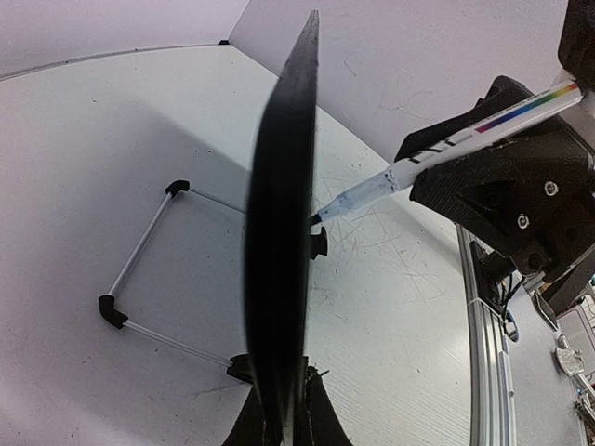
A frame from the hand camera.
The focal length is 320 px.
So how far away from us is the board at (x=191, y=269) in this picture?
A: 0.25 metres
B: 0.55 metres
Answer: A: 0.25 metres
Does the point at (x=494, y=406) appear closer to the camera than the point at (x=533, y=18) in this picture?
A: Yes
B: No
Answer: A: Yes
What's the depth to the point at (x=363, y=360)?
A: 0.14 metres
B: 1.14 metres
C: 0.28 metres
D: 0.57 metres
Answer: C: 0.28 metres
